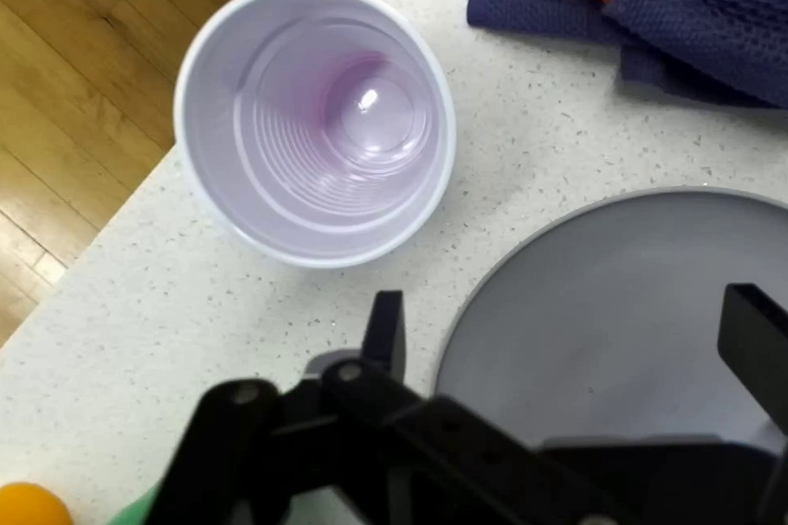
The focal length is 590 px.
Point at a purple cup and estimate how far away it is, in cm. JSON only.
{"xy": [314, 122], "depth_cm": 29.2}
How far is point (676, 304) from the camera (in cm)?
31.9
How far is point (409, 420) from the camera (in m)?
0.09
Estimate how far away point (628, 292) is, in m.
0.32
